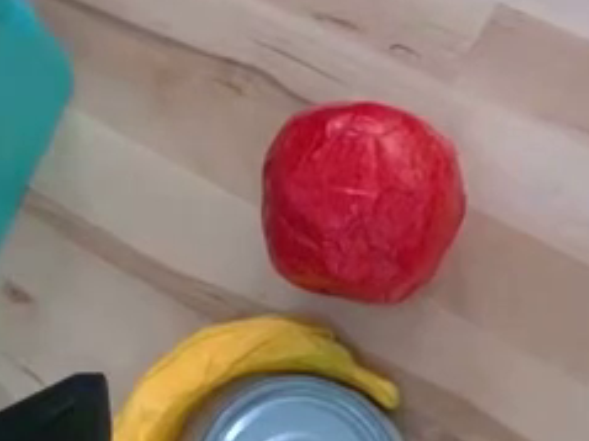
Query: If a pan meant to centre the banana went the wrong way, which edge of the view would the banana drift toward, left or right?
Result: left
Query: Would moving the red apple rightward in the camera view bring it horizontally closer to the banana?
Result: no
